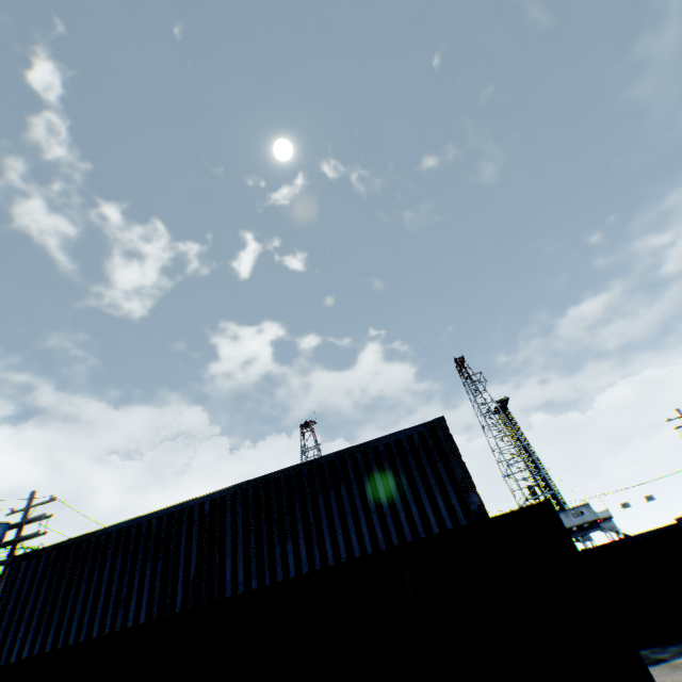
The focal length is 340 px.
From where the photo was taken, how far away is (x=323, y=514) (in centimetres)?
798

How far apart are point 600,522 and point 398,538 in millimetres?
47114

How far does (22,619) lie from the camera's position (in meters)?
8.35

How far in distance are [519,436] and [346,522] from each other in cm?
5115

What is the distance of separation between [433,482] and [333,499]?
2.38 m

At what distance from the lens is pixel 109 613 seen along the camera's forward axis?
7906mm

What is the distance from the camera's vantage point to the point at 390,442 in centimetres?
856

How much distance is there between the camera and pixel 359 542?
7445mm

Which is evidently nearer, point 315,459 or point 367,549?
point 367,549

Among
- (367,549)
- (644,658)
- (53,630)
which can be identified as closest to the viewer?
(367,549)

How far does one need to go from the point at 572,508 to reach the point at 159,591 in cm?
4752

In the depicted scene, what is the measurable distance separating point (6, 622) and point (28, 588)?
703 mm

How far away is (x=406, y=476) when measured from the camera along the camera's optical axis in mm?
7984

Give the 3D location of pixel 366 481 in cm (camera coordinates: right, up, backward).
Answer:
(60, -335, -816)

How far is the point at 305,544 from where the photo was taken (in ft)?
25.3

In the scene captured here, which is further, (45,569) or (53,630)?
(45,569)

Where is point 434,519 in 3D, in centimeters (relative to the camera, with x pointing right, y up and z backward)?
(200, -383, -732)

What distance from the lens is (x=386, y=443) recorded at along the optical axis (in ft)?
28.2

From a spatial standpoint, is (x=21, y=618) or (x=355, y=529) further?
(x=21, y=618)

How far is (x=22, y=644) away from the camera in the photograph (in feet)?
26.3

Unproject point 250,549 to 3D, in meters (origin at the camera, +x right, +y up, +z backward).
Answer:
(-2.09, -4.84, -7.93)

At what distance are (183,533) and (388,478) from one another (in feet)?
17.5

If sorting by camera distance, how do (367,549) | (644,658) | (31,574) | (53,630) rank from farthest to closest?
(644,658) > (31,574) > (53,630) > (367,549)
